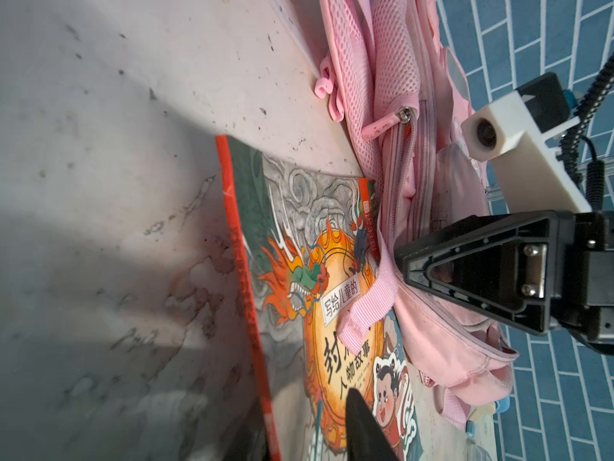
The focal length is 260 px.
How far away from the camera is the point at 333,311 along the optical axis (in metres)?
0.131

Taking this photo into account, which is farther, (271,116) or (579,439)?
(579,439)

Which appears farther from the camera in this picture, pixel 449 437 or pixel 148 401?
pixel 449 437

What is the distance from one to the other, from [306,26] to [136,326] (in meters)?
0.194

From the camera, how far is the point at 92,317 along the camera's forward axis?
6.8cm

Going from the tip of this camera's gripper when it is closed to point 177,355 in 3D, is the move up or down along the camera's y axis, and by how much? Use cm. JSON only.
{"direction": "up", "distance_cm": 1.9}

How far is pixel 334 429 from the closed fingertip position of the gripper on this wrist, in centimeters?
3.5

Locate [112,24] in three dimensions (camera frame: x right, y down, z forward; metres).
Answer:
(-0.062, -0.061, 0.087)

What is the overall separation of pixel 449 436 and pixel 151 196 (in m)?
0.392

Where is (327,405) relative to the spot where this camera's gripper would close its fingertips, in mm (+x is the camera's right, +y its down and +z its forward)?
(10, 16, 21)

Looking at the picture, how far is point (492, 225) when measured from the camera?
0.133 meters

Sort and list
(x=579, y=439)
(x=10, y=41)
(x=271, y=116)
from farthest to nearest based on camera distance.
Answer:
(x=579, y=439)
(x=271, y=116)
(x=10, y=41)

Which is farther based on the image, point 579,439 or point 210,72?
point 579,439

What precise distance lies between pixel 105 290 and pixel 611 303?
203mm

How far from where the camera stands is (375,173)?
207 millimetres

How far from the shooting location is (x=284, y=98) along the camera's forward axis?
151mm

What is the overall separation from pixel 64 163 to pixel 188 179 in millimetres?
33

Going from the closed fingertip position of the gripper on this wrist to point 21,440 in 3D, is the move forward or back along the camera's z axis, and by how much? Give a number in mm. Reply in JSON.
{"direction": "back", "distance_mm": 36}

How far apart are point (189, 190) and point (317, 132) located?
0.331ft

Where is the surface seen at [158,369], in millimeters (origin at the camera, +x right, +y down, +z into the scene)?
(-46, 40, 78)

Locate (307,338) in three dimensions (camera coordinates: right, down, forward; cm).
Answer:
(0.0, 4.4, 10.8)

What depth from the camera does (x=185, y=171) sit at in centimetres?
9.7

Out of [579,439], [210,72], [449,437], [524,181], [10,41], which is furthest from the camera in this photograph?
[579,439]

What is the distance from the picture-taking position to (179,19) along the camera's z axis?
0.107 metres

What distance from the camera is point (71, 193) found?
7.1 cm

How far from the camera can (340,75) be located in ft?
0.564

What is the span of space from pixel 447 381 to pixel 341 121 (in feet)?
0.743
